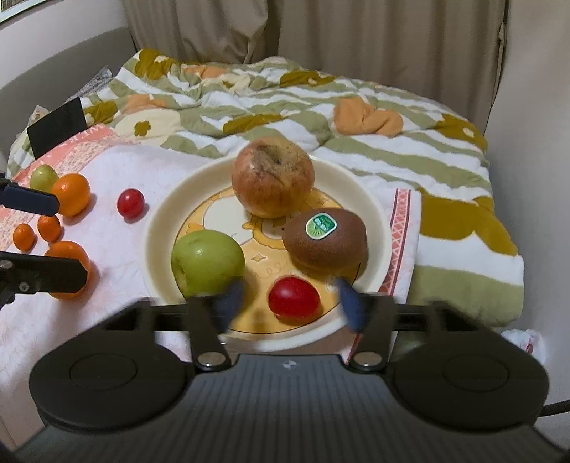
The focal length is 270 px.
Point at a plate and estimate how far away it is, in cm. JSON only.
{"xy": [202, 201], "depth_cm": 25.8}
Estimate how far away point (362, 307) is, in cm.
9.7
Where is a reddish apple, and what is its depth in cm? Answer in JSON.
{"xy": [274, 172], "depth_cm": 20.3}
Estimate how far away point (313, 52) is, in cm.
117.8
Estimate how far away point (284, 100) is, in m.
0.850
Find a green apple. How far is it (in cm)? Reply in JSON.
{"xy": [206, 259], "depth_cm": 16.0}
